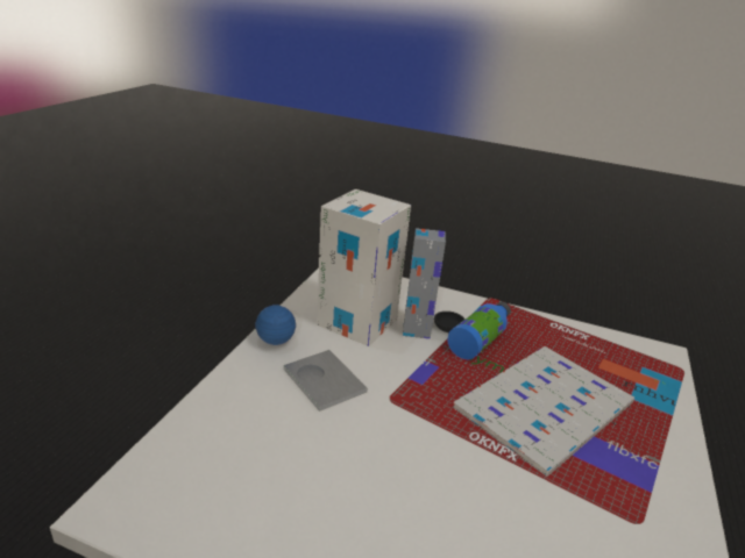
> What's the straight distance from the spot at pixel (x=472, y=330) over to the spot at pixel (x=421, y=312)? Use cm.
9.4 centimetres
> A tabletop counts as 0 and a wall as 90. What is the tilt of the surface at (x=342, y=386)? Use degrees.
0 degrees
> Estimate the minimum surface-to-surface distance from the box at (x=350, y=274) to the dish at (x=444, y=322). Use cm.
6.7 centimetres
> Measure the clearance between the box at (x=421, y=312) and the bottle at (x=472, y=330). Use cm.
3.8 centimetres
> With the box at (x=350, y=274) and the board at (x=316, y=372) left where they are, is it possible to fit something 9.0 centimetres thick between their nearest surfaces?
no
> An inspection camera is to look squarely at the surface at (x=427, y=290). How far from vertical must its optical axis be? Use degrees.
90 degrees
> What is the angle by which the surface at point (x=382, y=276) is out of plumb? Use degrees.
0 degrees
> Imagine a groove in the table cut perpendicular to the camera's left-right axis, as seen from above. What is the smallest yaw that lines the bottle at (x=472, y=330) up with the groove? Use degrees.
35 degrees
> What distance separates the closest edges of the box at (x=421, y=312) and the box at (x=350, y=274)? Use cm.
1.5 centimetres
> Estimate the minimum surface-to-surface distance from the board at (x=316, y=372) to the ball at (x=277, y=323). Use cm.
4.4 centimetres
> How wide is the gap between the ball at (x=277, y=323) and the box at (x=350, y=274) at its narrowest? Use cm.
5.2 centimetres
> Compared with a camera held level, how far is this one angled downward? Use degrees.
29 degrees
